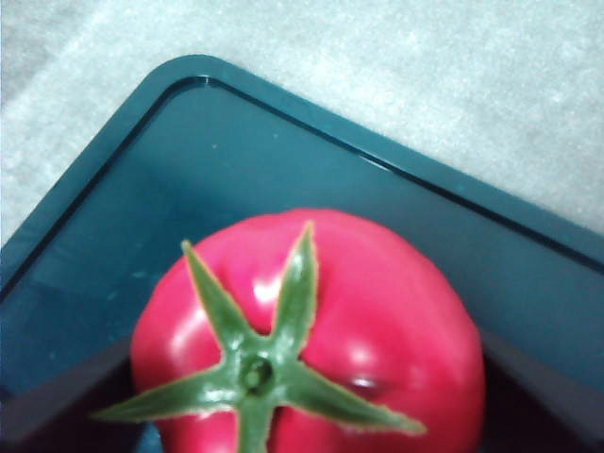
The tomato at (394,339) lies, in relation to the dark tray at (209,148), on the right side of it in the image.
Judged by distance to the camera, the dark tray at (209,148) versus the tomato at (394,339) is farther.
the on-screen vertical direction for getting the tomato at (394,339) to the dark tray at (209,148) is up
